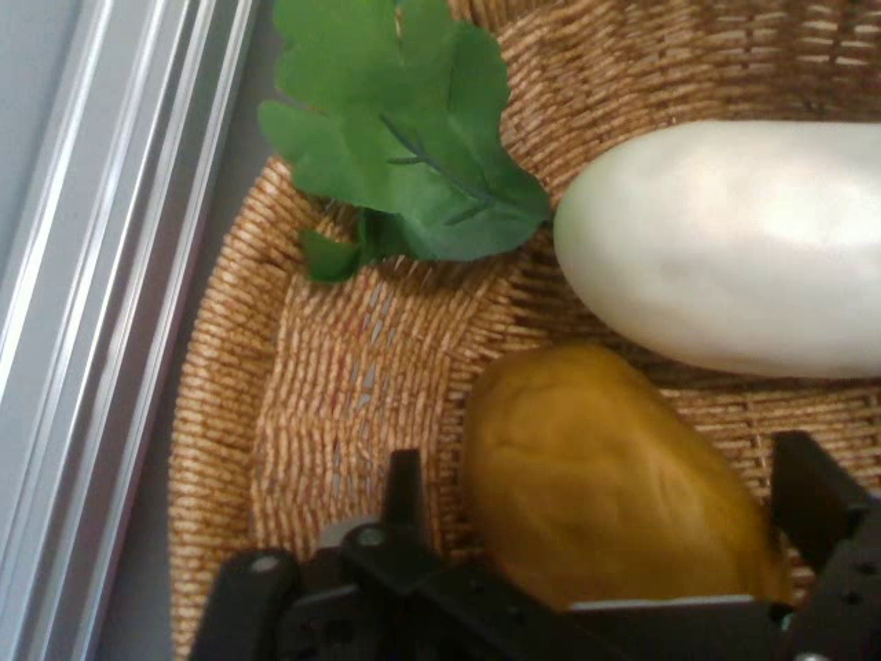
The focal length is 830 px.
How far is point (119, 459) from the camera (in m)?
0.391
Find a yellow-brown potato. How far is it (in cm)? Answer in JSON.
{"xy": [606, 482], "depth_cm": 17.4}
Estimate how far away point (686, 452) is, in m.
0.175
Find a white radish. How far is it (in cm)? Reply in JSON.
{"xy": [730, 248], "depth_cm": 17.7}
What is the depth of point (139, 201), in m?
0.394
